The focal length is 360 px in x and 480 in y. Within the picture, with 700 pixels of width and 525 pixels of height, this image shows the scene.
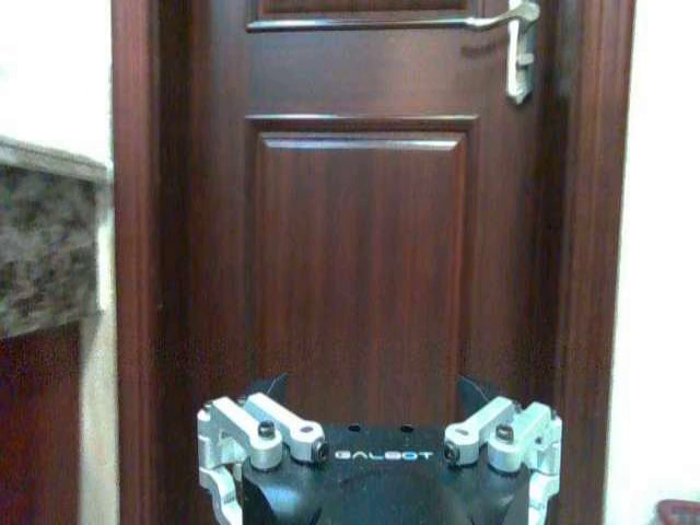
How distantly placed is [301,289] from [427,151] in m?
0.312

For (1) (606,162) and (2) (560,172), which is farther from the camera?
(2) (560,172)

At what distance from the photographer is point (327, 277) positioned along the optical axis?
69.5cm

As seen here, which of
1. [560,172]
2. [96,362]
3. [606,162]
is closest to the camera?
[606,162]

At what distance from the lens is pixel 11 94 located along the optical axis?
618 mm

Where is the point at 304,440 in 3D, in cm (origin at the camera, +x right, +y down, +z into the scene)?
(-1.9, 4.7, 12.9)

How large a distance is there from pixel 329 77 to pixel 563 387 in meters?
0.574

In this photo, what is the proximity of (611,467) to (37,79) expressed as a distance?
3.528ft

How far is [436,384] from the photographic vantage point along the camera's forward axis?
684 millimetres

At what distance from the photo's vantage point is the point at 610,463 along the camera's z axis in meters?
0.558

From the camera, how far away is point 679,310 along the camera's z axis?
21.31 inches

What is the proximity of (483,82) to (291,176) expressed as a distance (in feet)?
1.257

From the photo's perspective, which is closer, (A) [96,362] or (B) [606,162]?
(B) [606,162]

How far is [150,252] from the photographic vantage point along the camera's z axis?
24.21 inches

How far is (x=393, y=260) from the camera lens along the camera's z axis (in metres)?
0.681

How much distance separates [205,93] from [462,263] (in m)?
0.559

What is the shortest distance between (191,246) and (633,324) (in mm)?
783

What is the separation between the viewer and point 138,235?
60.9cm

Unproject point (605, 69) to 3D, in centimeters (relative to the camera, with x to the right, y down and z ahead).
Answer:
(36.8, -21.9, 52.5)

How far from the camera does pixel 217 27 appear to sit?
69.0 centimetres

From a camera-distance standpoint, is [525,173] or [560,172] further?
[525,173]

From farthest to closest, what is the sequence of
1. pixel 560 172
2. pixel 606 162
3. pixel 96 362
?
pixel 96 362 > pixel 560 172 > pixel 606 162

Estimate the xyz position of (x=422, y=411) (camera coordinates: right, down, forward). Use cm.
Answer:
(12.8, 21.2, 69.0)
